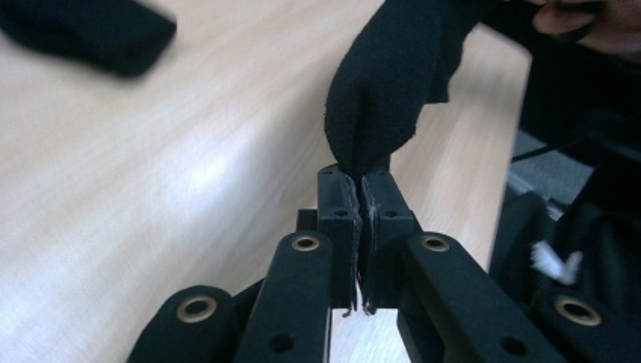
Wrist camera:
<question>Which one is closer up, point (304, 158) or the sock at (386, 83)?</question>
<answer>The sock at (386, 83) is in front.</answer>
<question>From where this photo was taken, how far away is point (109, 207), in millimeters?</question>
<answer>Close to 158 mm.</answer>
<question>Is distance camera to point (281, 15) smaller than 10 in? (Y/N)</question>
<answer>N.</answer>
